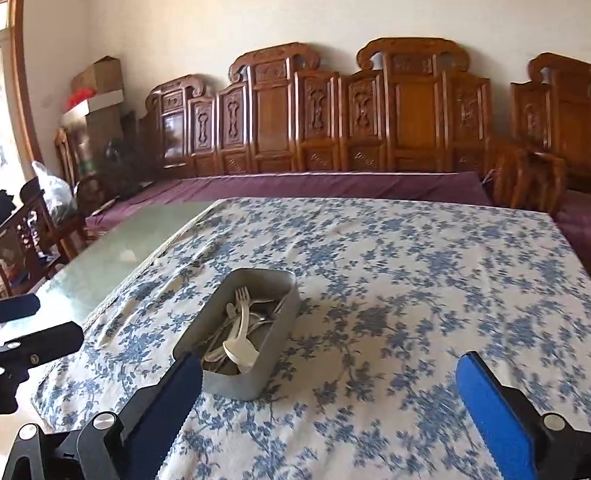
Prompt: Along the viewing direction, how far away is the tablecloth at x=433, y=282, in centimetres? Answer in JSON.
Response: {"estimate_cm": 49.1}

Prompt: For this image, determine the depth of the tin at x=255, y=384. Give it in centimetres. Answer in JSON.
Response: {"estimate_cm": 34.1}

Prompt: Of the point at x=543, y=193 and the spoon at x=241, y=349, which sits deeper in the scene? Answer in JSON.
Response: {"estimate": "point at x=543, y=193"}

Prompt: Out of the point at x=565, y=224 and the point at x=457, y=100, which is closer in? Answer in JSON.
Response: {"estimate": "point at x=565, y=224"}

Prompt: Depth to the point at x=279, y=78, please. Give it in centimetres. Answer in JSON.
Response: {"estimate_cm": 146.3}

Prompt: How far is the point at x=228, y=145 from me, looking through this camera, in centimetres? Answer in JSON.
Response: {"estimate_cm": 169.1}

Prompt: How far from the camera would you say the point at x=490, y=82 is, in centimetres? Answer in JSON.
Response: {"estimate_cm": 110.7}

